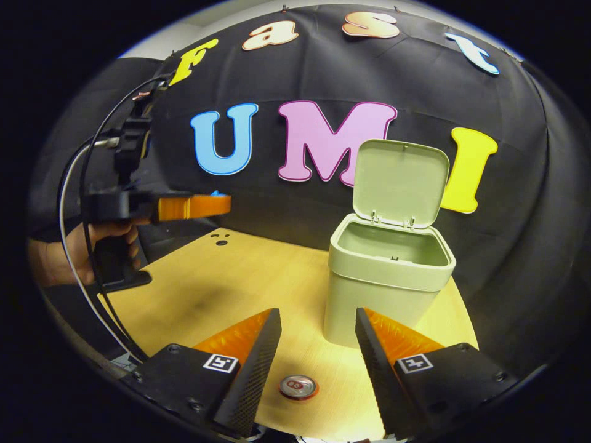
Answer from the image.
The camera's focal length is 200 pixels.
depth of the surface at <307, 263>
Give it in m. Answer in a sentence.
Seen from the camera, the surface at <307, 263> lies at a depth of 0.669 metres.
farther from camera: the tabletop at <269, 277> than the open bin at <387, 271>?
Yes.
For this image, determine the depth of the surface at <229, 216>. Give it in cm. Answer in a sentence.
The distance from the camera to the surface at <229, 216> is 84.3 centimetres.
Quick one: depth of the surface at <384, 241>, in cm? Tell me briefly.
The surface at <384, 241> sits 42.1 centimetres from the camera.
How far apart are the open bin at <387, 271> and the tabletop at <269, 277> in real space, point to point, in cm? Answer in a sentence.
The real-world distance between the open bin at <387, 271> and the tabletop at <269, 277> is approximately 43.6 centimetres.
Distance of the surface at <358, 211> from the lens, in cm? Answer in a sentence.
In this image, the depth of the surface at <358, 211> is roughly 41.4 centimetres.
